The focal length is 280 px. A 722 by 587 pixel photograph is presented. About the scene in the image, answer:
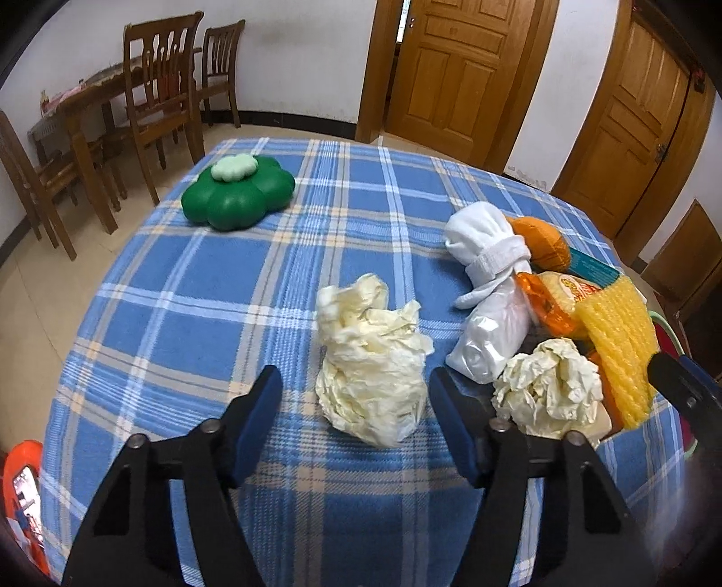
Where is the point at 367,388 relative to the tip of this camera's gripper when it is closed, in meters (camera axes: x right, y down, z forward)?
(0.004, -0.001, -0.028)

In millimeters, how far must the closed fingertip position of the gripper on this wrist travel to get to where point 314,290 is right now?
60

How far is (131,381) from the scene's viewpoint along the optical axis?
112 millimetres

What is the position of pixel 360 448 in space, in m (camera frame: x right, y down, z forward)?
(0.001, 0.069, 0.115)

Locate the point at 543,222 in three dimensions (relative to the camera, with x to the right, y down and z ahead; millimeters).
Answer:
(131, -54, 160)

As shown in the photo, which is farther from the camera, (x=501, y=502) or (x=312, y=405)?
(x=312, y=405)

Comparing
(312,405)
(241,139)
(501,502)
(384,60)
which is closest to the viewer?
(501,502)

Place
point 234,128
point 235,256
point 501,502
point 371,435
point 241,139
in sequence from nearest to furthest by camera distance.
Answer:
point 501,502 < point 371,435 < point 235,256 < point 241,139 < point 234,128

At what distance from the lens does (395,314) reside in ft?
0.396

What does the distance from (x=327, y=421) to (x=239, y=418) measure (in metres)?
0.052

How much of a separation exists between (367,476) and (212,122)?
260.4 centimetres

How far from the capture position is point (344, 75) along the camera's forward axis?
1.333 metres

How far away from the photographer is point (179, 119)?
0.912 m

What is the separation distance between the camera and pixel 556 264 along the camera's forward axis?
16.2cm

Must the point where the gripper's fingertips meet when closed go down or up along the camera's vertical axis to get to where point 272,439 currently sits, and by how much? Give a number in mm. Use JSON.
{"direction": "down", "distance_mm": 30}

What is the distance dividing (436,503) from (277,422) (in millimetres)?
85

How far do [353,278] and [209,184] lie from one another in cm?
13.7

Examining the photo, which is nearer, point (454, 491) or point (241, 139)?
point (454, 491)

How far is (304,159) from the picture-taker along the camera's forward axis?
0.892ft

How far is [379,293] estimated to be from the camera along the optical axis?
0.406 feet

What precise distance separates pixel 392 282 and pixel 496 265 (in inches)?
2.65

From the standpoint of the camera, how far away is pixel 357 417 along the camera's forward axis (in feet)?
0.335

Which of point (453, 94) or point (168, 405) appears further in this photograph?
point (453, 94)

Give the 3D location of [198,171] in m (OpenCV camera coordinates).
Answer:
(-0.174, -0.138, 0.244)

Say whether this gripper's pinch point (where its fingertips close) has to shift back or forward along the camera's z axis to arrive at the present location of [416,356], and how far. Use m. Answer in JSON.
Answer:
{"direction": "back", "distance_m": 0.019}

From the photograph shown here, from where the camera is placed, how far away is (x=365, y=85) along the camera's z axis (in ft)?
4.434

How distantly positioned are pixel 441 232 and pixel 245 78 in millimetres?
2196
